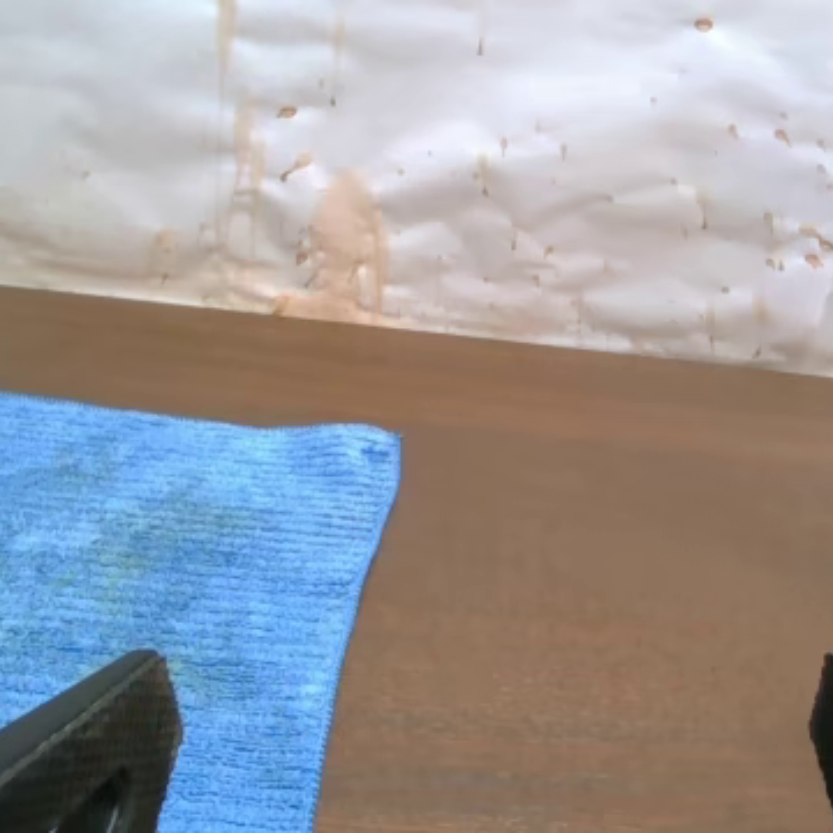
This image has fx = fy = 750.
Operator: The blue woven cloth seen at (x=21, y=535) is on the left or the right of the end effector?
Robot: Hmm, left.
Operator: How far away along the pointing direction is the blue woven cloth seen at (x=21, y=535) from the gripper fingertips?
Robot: 206 mm.
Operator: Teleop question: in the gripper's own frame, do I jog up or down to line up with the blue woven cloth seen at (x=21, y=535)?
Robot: Move down.
